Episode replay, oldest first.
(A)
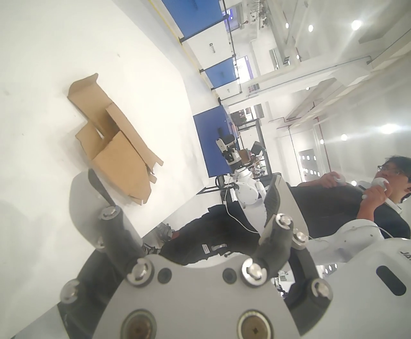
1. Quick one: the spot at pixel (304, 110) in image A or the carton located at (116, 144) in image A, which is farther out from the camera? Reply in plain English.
Of the carton located at (116, 144) in image A and the spot at pixel (304, 110) in image A, the camera is farther from the spot at pixel (304, 110) in image A.
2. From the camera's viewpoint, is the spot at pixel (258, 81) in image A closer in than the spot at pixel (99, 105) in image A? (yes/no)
No.
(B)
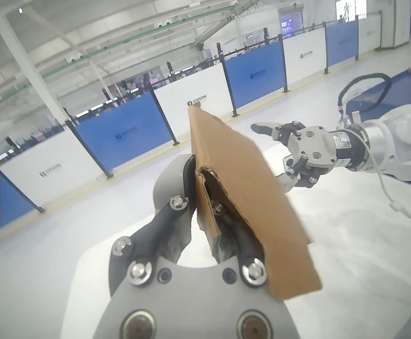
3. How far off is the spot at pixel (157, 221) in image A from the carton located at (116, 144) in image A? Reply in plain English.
A string stretched from the carton located at (116, 144) in image A to the spot at pixel (157, 221) in image A would measure 0.2 m.
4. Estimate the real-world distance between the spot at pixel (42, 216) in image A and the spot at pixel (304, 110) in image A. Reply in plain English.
The spot at pixel (42, 216) in image A and the spot at pixel (304, 110) in image A sit about 8.5 m from each other.
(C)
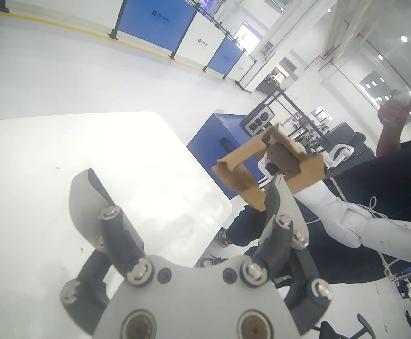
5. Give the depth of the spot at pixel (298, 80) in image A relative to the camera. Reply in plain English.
The spot at pixel (298, 80) in image A has a depth from the camera of 4.9 m.
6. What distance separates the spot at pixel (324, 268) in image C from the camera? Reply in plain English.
Seen from the camera, the spot at pixel (324, 268) in image C lies at a depth of 0.5 m.
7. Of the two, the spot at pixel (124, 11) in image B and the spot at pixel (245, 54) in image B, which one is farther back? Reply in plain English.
Of the pair the spot at pixel (124, 11) in image B and the spot at pixel (245, 54) in image B, the one farther out is the spot at pixel (124, 11) in image B.
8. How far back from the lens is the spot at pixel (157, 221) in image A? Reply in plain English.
The spot at pixel (157, 221) in image A is at a depth of 0.4 m.
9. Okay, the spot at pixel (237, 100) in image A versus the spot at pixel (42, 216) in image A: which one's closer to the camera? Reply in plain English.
Of the spot at pixel (237, 100) in image A and the spot at pixel (42, 216) in image A, the one in front from the camera's view is the spot at pixel (42, 216) in image A.
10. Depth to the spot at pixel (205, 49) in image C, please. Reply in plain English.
The camera is separated from the spot at pixel (205, 49) in image C by 3.9 m.
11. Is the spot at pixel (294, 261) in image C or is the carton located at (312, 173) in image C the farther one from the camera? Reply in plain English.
For the spot at pixel (294, 261) in image C versus the carton located at (312, 173) in image C, the deeper object is the carton located at (312, 173) in image C.
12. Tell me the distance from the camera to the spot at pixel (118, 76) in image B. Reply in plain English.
The camera is separated from the spot at pixel (118, 76) in image B by 4.6 m.
